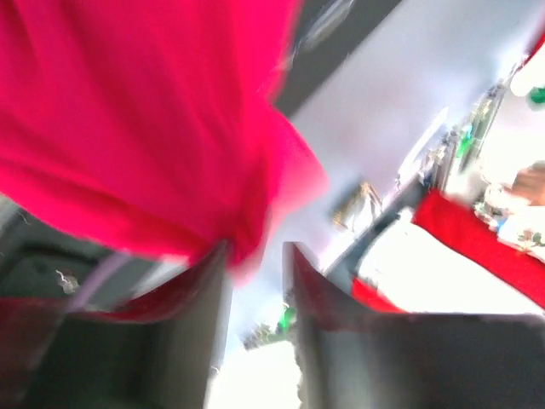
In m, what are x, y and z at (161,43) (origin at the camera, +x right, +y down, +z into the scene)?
(-0.041, -0.060, 0.123)

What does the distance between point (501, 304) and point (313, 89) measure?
65.8 centimetres

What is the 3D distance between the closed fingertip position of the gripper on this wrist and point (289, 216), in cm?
26.8

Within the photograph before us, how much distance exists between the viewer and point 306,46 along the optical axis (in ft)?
0.781

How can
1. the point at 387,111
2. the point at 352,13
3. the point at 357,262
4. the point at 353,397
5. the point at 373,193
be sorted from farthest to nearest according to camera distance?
the point at 357,262, the point at 373,193, the point at 387,111, the point at 352,13, the point at 353,397

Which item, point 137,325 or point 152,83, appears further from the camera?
point 152,83

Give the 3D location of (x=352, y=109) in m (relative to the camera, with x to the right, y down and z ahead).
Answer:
(0.084, -0.100, 0.342)

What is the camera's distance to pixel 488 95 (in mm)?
635

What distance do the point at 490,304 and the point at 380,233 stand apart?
0.862ft

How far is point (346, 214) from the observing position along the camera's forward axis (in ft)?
1.797

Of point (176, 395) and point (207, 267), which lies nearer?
point (176, 395)

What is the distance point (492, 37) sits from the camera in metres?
0.457

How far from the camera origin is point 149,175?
148mm

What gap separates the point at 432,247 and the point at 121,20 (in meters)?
0.776

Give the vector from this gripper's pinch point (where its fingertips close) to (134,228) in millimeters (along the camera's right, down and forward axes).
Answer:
(-60, -7, 11)

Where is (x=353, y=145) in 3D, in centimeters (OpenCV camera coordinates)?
(9.9, -7.4, 40.0)

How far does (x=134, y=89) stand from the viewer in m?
0.130

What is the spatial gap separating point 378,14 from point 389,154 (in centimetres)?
26.8

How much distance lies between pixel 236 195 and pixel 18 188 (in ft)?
0.305

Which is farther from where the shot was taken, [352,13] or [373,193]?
[373,193]

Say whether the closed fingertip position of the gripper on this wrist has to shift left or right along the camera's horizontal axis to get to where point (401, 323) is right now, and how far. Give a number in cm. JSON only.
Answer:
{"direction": "right", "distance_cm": 2.2}

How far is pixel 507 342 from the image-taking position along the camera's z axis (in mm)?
32

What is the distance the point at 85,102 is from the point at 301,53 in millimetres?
160

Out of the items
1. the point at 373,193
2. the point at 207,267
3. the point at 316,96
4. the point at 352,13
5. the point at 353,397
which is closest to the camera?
the point at 353,397

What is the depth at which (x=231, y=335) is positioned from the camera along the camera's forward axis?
0.595 meters

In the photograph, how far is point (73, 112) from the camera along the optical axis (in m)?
0.131

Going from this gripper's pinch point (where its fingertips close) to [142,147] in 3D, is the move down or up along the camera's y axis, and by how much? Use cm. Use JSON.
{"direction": "up", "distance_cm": 4.3}
